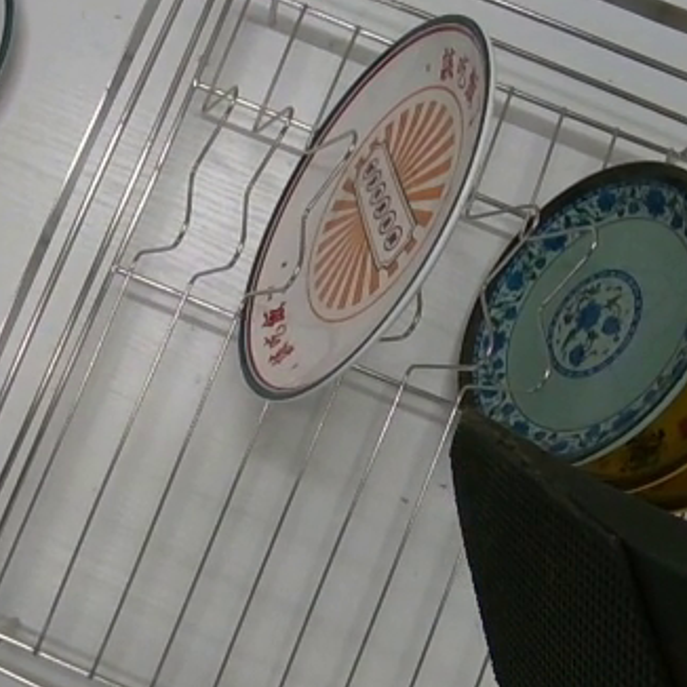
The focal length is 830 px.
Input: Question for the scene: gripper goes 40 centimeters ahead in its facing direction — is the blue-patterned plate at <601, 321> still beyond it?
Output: No.
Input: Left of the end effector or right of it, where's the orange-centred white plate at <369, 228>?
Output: I'd say right.
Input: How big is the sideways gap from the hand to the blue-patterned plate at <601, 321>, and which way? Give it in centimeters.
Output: Roughly 17.0 centimeters right for the blue-patterned plate at <601, 321>.
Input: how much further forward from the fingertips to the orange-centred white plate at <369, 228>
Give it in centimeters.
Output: 17.9 centimeters in the pointing direction.
